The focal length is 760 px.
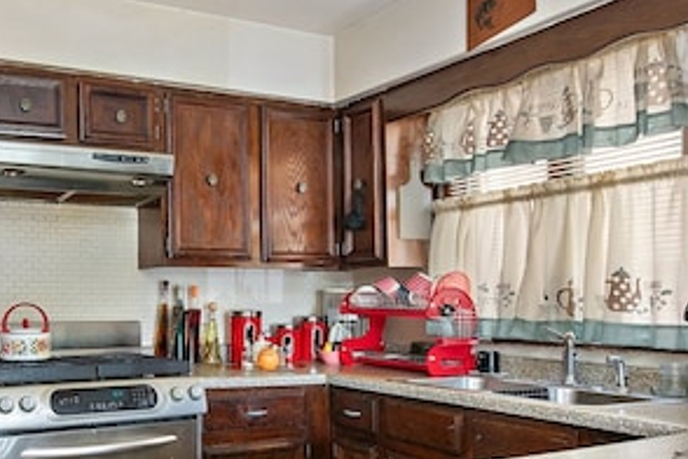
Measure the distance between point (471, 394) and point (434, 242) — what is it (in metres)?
1.21

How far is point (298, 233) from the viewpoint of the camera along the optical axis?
3558 mm

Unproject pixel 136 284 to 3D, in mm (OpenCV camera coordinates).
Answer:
(-941, 247, 3337)

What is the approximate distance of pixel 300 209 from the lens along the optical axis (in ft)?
11.7

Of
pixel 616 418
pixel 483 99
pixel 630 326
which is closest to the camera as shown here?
pixel 616 418

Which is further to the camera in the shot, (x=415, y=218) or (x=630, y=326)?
(x=415, y=218)

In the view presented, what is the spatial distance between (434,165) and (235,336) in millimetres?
1157

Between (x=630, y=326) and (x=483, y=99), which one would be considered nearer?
(x=630, y=326)

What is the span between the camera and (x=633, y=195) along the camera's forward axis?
2819 millimetres

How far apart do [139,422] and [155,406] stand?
0.27 ft

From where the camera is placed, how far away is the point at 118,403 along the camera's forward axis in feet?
8.03

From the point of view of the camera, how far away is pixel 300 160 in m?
3.62

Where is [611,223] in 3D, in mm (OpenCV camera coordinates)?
(890, -5, 2868)

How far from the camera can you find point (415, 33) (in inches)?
130

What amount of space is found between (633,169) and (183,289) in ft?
6.12

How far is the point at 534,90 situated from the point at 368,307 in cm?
105

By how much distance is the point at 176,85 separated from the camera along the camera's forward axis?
3.22 m

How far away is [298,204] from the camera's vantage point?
11.7 ft

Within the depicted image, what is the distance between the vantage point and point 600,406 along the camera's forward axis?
7.84ft

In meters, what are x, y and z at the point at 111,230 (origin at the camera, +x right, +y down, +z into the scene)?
(-1.04, 0.00, 3.29)

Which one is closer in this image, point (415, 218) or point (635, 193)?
point (635, 193)

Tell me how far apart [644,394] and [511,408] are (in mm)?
560

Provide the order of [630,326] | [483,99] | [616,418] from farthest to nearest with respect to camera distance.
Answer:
[483,99]
[630,326]
[616,418]
